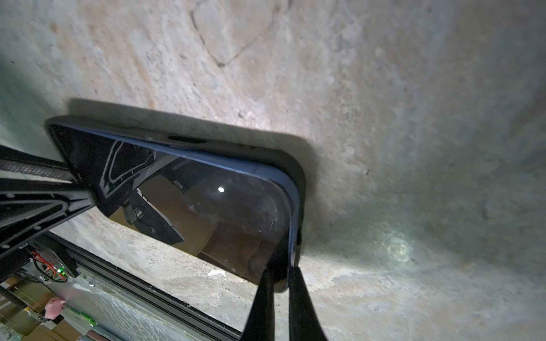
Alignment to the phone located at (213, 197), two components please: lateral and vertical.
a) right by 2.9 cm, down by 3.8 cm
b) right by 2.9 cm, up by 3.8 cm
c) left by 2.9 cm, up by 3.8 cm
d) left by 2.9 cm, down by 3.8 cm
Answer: c
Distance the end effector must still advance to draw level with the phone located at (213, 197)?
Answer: 1.0 cm
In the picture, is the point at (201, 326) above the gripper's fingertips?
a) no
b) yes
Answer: a
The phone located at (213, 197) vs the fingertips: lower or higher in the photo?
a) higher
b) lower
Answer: a
